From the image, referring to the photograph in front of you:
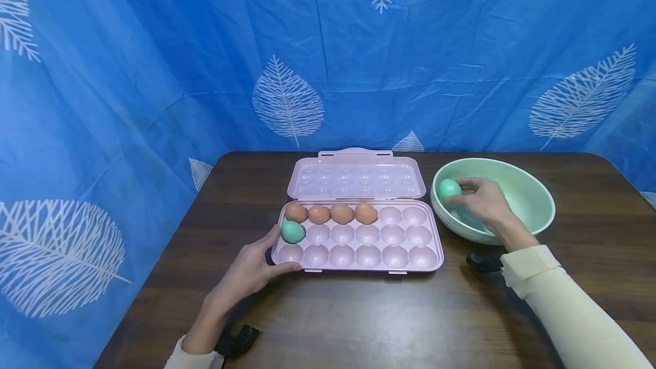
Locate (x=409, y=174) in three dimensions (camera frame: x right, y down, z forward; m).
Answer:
(0.196, -0.027, 0.613)

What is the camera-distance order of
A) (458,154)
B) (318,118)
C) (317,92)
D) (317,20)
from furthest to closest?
(458,154) > (318,118) > (317,92) > (317,20)

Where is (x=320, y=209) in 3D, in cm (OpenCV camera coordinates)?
(-1.5, 5.6, 52.4)

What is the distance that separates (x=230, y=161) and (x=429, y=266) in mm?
581

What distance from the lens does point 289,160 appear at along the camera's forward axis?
0.71 meters

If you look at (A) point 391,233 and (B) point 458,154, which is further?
(B) point 458,154

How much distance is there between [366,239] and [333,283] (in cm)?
10.7

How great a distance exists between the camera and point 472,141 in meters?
0.64

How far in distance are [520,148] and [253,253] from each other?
2.251 feet

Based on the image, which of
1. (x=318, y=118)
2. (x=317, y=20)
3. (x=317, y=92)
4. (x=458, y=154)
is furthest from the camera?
(x=458, y=154)

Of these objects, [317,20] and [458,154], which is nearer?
[317,20]

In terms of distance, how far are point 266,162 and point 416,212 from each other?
16.72 inches

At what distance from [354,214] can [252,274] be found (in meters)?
0.23

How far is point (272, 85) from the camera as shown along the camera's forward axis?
1.780 ft

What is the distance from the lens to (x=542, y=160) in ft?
2.10

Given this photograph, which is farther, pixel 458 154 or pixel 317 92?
pixel 458 154

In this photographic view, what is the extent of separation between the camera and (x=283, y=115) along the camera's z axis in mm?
610

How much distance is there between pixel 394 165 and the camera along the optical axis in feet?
2.10

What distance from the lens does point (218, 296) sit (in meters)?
0.38

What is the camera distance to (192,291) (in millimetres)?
473

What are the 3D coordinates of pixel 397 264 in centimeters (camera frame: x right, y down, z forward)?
(12.4, 15.8, 45.6)

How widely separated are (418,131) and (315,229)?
372 mm

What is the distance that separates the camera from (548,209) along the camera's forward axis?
0.45 metres
